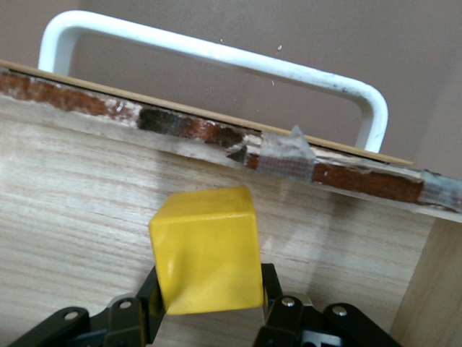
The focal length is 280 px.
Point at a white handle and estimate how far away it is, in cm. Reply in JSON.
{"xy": [65, 29], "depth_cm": 12.4}
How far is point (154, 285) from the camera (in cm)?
13.2
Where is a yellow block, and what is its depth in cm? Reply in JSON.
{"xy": [204, 235], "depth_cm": 12.4}
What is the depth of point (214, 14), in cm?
25.3
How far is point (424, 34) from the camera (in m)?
0.255
